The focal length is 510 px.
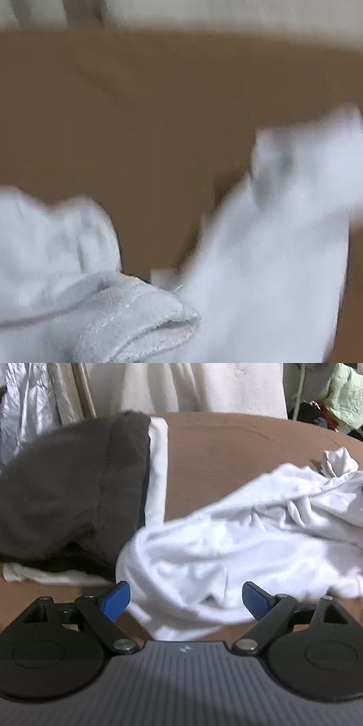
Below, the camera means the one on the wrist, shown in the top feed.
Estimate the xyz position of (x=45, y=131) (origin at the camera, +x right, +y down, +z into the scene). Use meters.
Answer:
(-0.121, -0.047, 0.444)

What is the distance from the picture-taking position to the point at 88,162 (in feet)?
1.32

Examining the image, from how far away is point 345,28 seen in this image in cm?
75.4

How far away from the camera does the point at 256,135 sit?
431 millimetres

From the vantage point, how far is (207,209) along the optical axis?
351 mm

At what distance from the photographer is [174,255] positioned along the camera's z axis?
0.32 m

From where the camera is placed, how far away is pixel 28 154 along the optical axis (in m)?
0.41

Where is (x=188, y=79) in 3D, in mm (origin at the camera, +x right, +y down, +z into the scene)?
(9, -106, 522)

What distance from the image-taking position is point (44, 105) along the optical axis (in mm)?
486

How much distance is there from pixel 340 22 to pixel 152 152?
0.50 m

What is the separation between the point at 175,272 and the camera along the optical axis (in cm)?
30.3

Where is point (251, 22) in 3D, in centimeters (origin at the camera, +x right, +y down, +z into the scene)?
(11.7, -25.1, 77.2)

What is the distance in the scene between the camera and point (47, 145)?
42.7cm
